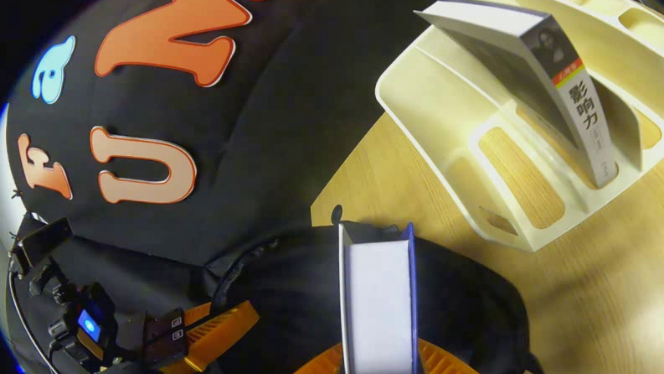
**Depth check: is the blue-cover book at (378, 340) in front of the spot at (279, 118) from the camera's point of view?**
Yep

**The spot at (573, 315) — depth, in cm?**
17.9 cm

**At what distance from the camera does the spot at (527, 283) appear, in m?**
0.252 m

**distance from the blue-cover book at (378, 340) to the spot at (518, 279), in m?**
0.273 m

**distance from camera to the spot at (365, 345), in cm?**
10.6 cm

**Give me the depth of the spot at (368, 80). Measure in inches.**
21.6 in

